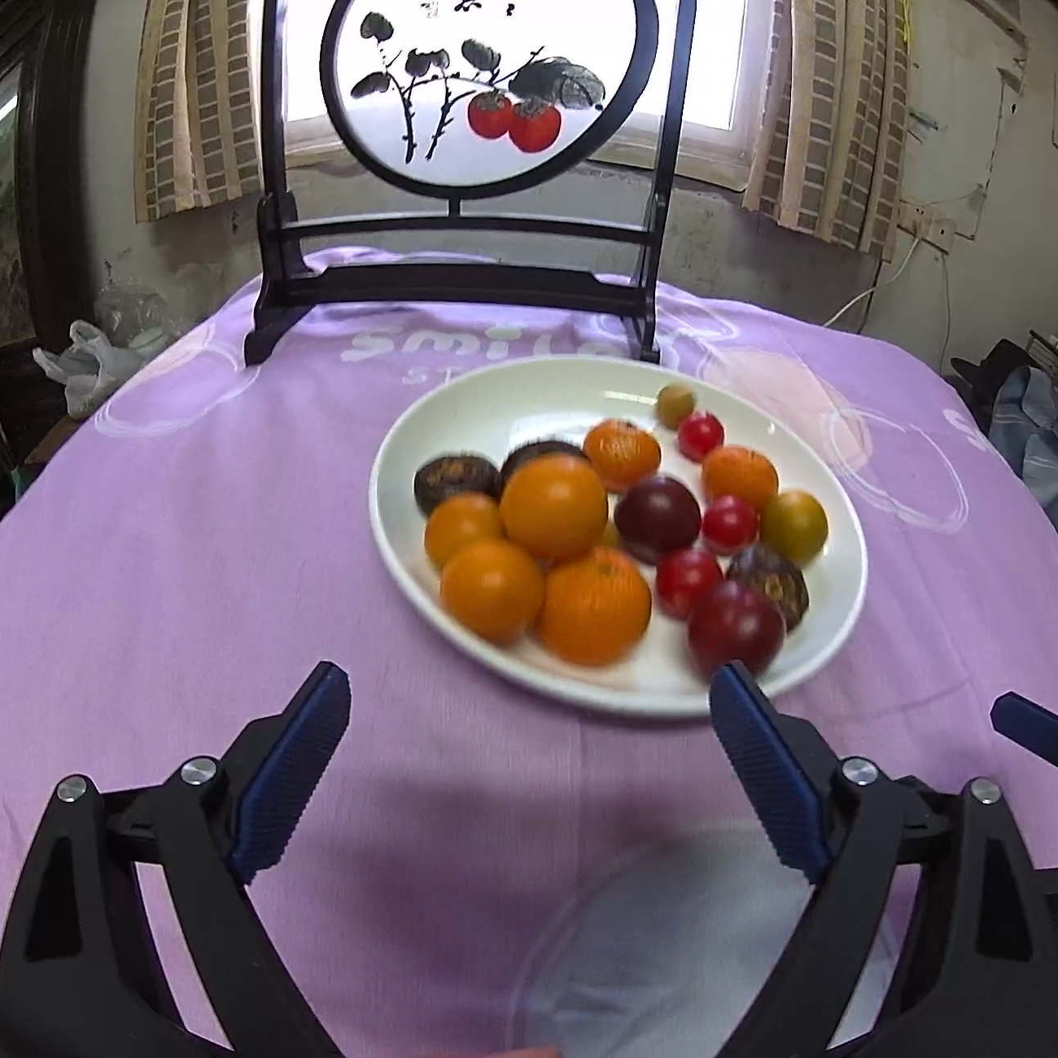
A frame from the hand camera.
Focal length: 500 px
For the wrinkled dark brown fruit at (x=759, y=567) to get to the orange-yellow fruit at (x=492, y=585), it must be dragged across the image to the left.
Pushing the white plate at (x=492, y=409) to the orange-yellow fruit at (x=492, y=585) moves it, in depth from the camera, closer
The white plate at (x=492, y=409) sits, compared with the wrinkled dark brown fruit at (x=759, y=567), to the left in the photo.
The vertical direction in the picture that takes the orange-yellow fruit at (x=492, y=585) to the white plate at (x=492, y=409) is up.
